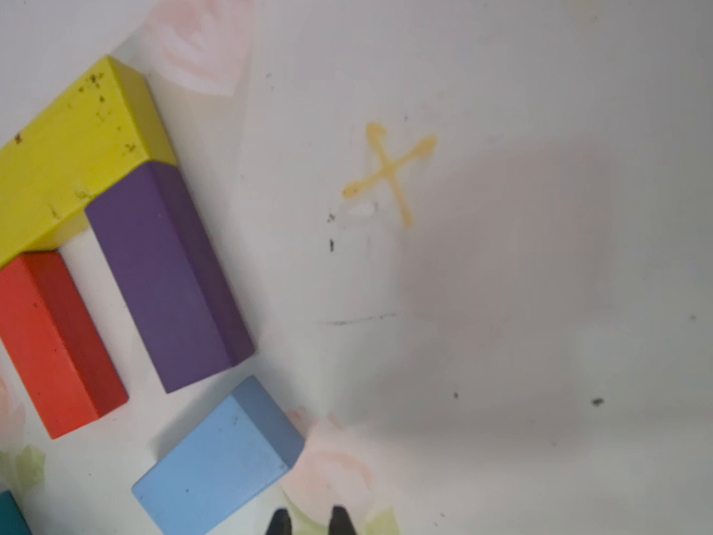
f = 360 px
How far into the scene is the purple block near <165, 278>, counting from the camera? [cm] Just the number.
10.7
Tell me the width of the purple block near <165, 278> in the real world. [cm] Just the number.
3.1
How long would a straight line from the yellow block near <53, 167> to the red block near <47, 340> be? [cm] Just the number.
5.5
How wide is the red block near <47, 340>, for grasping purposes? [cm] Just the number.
3.3
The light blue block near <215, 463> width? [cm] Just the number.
2.7
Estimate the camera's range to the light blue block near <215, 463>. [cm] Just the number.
11.6
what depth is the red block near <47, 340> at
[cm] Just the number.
12.8
